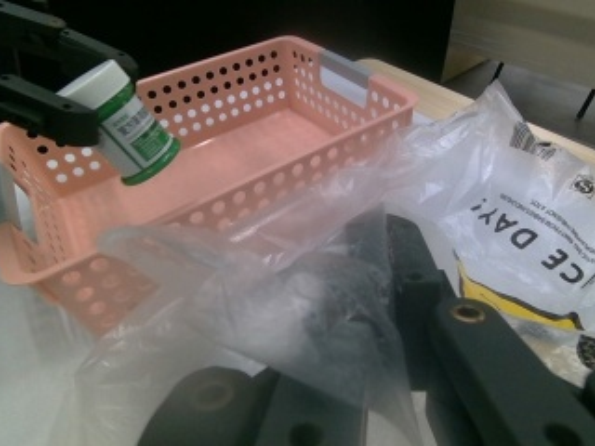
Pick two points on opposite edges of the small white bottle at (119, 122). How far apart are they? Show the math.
Real size ~ 2.8 cm
Edge pixels: (99, 139), (142, 104)
Size in the image = sqrt((142 - 99)**2 + (139 - 104)**2) = 55 px
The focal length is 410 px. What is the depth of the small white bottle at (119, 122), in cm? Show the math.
Depth = focal length * real size / size in the image = 410 * 2.8 / 55 = 20.9 cm
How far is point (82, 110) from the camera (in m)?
0.188
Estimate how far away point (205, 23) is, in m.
0.806
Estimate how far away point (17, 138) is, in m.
0.340
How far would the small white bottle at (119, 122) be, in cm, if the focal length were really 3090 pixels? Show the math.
Depth = focal length * real size / size in the image = 3090 * 2.8 / 55 = 157.3 cm
